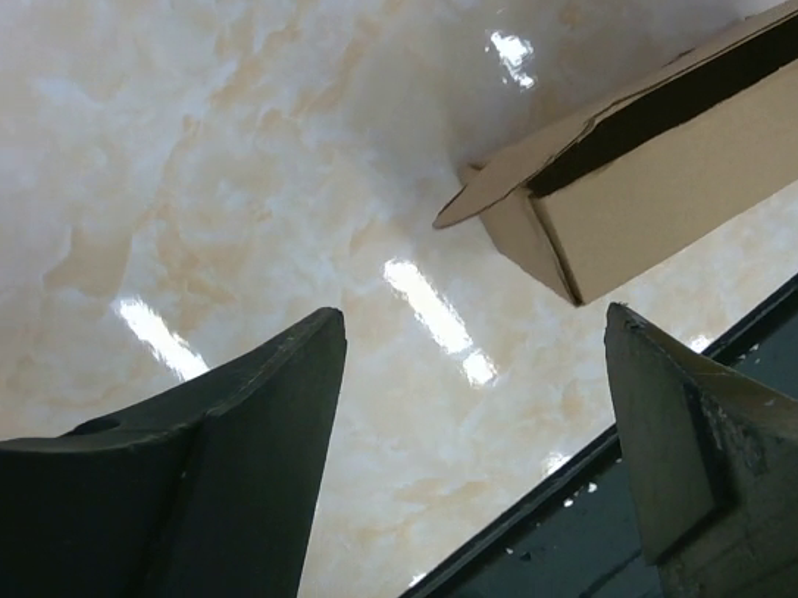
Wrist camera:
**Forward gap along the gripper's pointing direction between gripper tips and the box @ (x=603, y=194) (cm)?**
Approx. 6.8 centimetres.

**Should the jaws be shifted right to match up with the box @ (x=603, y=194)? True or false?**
True

